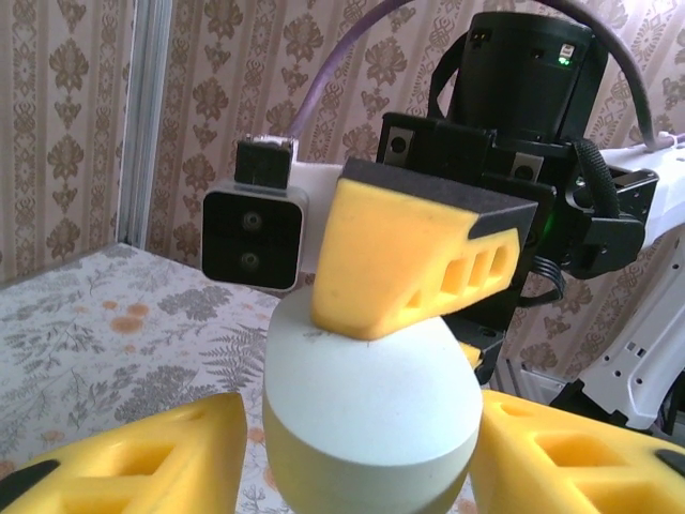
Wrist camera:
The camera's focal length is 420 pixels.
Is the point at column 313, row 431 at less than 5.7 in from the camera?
yep

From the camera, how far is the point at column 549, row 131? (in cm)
about 19.9 cm

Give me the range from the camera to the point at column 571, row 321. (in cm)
about 72.7 cm

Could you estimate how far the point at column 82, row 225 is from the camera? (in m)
about 0.722 m

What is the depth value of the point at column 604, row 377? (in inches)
about 16.1 in

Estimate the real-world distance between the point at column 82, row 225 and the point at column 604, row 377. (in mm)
about 800 mm

